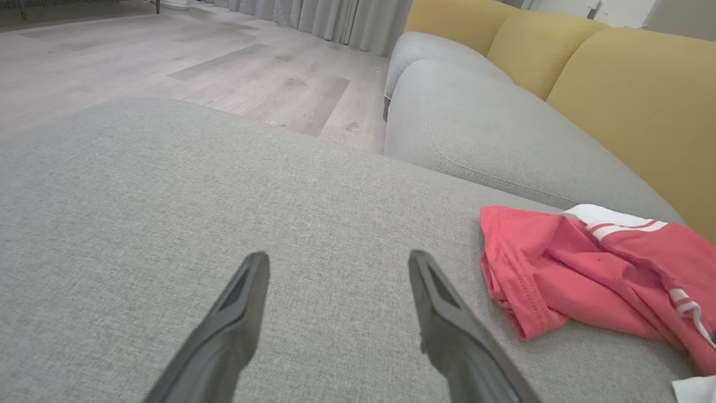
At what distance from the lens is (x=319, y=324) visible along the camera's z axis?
19.5cm

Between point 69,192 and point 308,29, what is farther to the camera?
point 308,29

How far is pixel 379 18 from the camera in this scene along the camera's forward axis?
338.7cm

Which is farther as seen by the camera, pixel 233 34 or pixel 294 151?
pixel 233 34

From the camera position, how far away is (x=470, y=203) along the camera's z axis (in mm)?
376

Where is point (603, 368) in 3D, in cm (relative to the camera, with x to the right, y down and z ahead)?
(15.9, 10.8, 22.3)

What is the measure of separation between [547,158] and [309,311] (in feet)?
2.077

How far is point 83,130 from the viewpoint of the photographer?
321 mm

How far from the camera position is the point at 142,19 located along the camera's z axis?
2253mm

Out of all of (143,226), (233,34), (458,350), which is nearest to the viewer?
(458,350)

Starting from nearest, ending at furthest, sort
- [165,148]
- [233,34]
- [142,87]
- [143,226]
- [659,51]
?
[143,226], [165,148], [659,51], [142,87], [233,34]

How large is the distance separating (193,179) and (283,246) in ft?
0.339

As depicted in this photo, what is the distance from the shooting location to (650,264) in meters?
0.263

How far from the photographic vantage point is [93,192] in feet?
0.793

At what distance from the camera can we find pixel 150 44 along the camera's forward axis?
1844mm

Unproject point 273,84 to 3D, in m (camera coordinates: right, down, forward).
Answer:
(-0.429, -0.589, 1.823)

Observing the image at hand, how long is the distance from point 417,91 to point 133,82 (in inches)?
43.94

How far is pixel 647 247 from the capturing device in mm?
281

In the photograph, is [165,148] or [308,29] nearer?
[165,148]

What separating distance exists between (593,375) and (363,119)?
1.633 metres

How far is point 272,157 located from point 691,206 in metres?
0.877

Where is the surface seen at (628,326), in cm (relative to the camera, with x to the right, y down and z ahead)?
(19.3, 8.9, 24.9)

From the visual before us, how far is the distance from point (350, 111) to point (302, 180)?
1544mm
